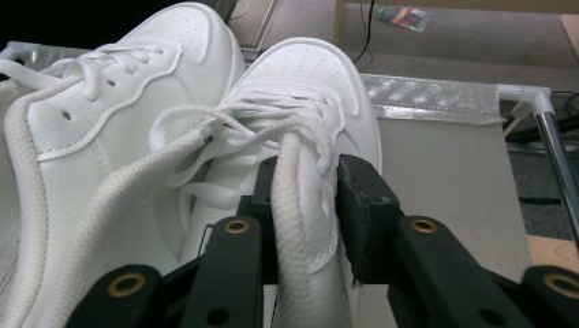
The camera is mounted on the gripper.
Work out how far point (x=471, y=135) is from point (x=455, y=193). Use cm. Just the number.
4.9
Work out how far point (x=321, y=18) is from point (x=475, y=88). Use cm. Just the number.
166.1
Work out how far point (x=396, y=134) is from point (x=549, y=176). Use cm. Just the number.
124.3
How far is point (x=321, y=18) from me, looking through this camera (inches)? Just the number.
66.7
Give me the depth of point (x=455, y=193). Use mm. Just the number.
187
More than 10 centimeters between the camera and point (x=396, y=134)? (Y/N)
Y
